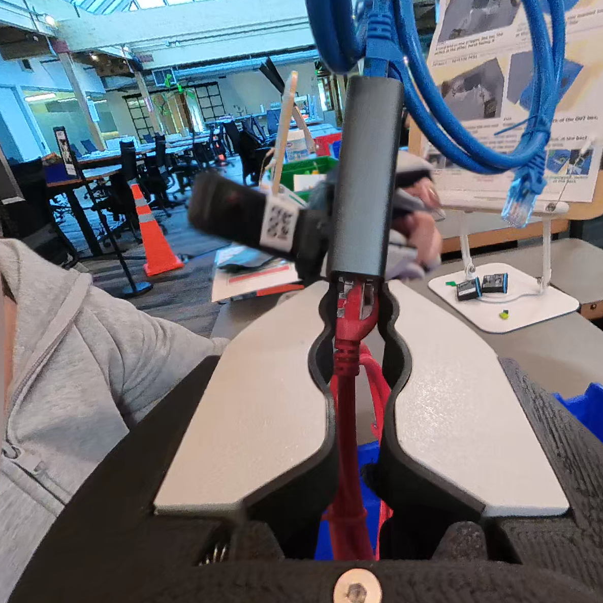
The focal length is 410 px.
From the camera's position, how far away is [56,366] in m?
0.342

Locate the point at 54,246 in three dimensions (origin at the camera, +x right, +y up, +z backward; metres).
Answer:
(-1.462, 0.328, -2.768)

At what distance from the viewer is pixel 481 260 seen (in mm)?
797

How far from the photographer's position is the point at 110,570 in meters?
0.060

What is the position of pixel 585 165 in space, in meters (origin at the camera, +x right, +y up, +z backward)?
(0.364, 0.172, -0.475)

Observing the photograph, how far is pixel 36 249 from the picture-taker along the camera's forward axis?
2.587 m

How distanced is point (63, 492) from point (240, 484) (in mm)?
282

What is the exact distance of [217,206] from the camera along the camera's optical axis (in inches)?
11.64

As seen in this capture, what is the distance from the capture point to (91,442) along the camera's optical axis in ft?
1.082

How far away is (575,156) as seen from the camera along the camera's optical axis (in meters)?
0.484

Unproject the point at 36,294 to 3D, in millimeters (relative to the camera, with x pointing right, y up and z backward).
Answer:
(-204, 4, -362)

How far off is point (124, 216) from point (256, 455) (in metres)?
5.184

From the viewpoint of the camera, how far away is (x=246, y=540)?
0.060 m

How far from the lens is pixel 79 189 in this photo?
493.5cm
